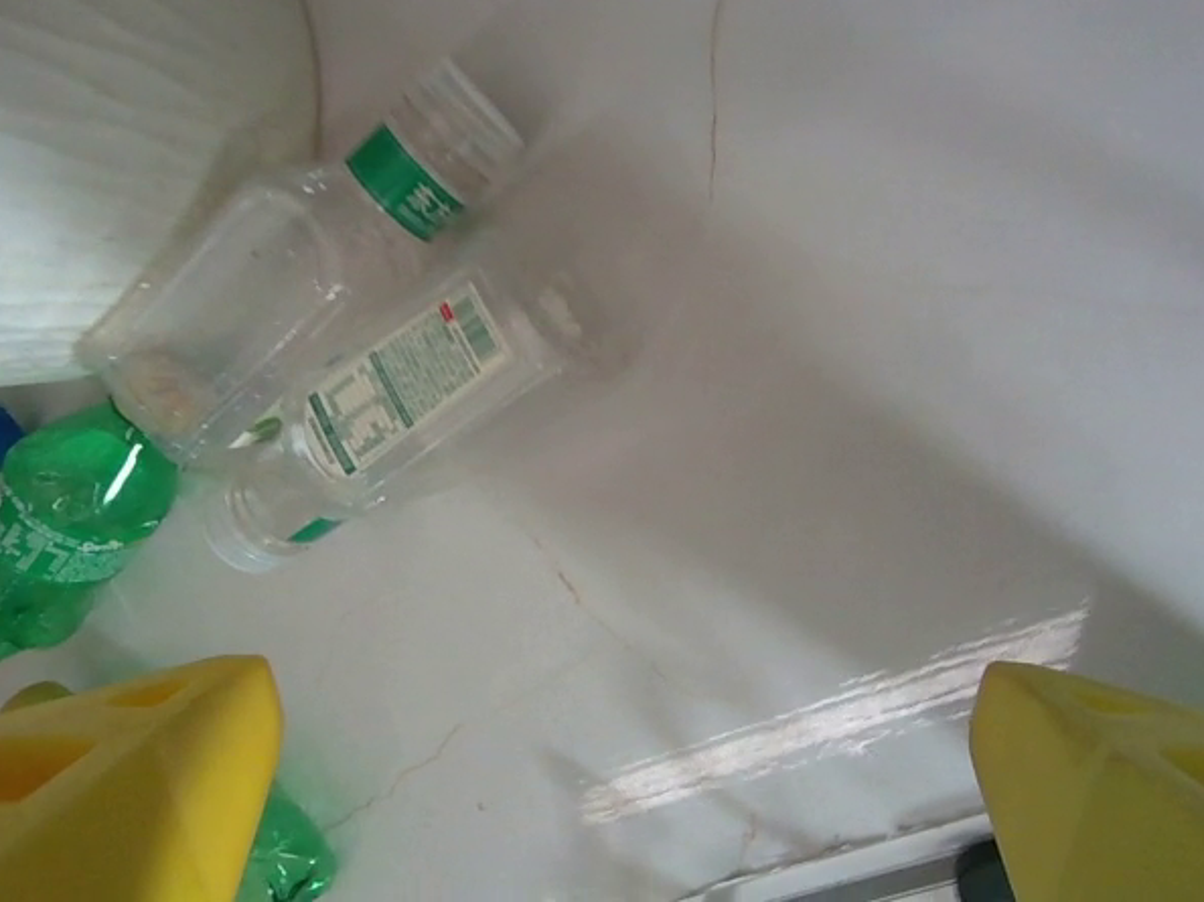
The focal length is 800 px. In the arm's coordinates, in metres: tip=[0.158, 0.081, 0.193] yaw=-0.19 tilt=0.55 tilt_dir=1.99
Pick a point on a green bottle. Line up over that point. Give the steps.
Green bottle: pixel (82, 491)
Where the gripper would land: (805, 506)
Gap right in the image ≈ -0.265 m
Gap up in the image ≈ -0.002 m
Image right, in the arm's axes = (cos(yaw), sin(yaw)) = (cos(-0.19), sin(-0.19)) = (0.982, -0.189)
Image up, in the arm's axes = (-sin(yaw), cos(yaw)) = (0.189, 0.982)
Move = gap right × image right + gap up × image up = -0.265 × (0.982, -0.189) + (-0.002) × (0.189, 0.982) = (-0.261, 0.048) m
Target = tip + move = (0.158, 0.081) + (-0.261, 0.048) = (-0.103, 0.129) m
Length of the move = √((-0.261)² + 0.048²) = 0.265 m
Lined up to begin with (within 0.02 m)? 0.265 ≥ 0.02, so no
